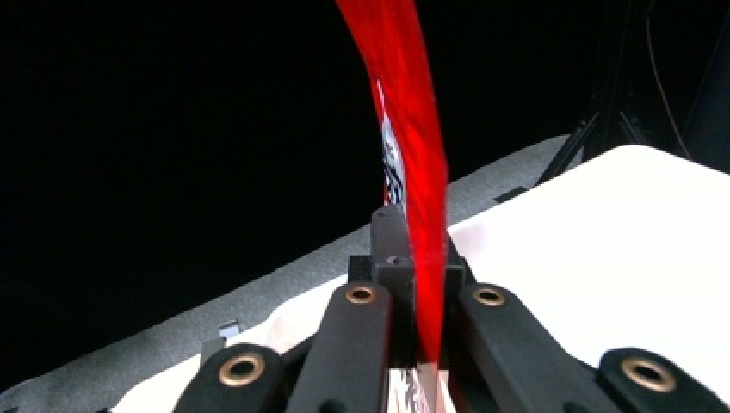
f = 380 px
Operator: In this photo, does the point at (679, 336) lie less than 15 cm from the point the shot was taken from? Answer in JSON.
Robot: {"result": false}
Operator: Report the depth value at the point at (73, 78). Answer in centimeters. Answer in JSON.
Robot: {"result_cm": 69.2}
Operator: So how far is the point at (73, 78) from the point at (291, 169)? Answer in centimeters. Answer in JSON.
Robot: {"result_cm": 46.9}
